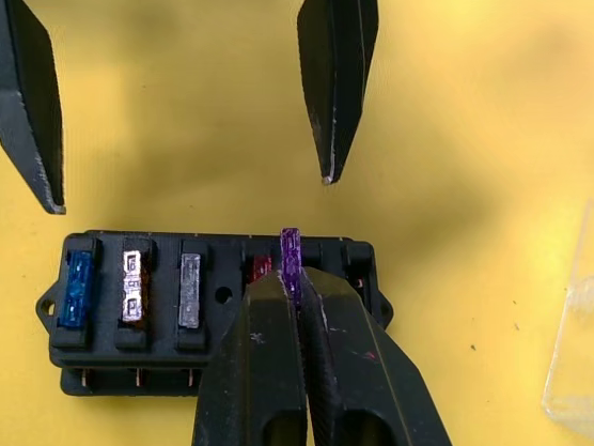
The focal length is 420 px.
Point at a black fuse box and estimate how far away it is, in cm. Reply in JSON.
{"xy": [108, 355], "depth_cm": 10.6}
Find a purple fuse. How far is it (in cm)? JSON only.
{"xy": [291, 242], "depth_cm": 10.4}
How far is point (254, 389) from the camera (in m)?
0.060
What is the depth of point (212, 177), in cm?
15.3
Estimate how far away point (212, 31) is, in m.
0.176
